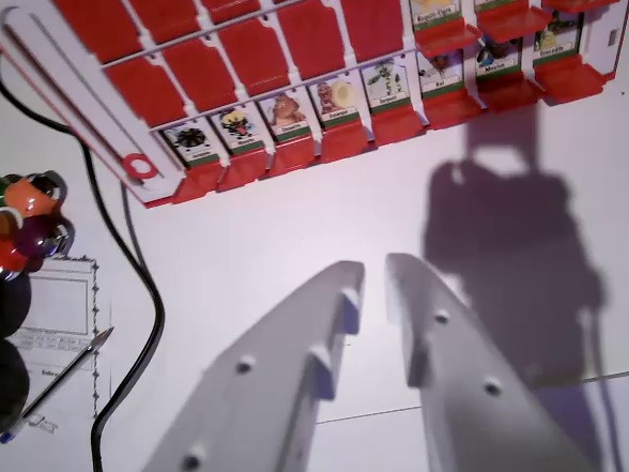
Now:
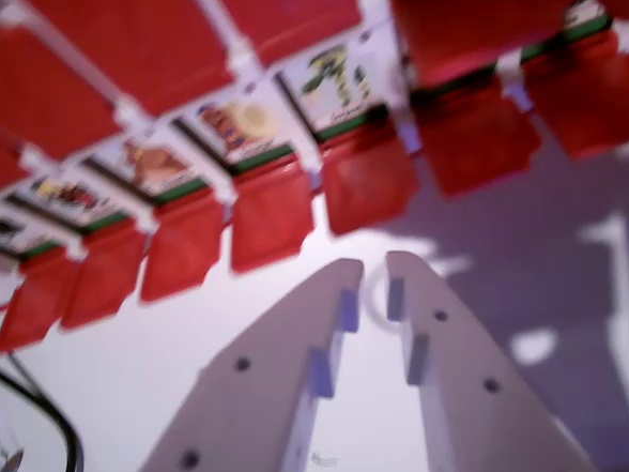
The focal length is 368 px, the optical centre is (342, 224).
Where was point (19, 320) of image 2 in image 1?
[186, 189]
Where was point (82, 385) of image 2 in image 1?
[184, 270]
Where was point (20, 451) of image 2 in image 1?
[111, 328]
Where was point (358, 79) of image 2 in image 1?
[396, 81]
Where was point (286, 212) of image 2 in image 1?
[350, 142]
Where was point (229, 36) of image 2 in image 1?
[347, 47]
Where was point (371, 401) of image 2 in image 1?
[378, 297]
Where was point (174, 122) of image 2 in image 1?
[306, 88]
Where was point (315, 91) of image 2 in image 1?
[374, 84]
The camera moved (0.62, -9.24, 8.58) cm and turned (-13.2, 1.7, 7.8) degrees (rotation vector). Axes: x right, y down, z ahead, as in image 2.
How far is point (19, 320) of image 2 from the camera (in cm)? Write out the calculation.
In image 1: (186, 189)
Lens distortion: small
With the camera's turn undone = (186, 189) rotated by (13.2, -1.7, -7.8) degrees = (156, 123)
Shift in y = 123 − 320 = -197 px
Pixels from centre = 123 − 224 = -101 px
Depth = (focal length × move down − pixels from centre × move ahead) / shift = (368 × (-9.24) − (-101) × 8.58) / (-197) = (-3400.32 − (-866.58)) / (-197) = -2533.74 / (-197) = 12.9 cm
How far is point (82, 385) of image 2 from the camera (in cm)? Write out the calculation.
In image 1: (184, 270)
Lens distortion: small
With the camera's turn undone = (184, 270) rotated by (13.2, -1.7, -7.8) degrees = (174, 207)
Shift in y = 207 − 385 = -178 px
Pixels from centre = 207 − 224 = -17 px
Depth = (focal length × move down − pixels from centre × move ahead) / shift = (368 × (-9.24) − (-17) × 8.58) / (-178) = (-3400.32 − (-145.86)) / (-178) = -3254.46 / (-178) = 18.3 cm
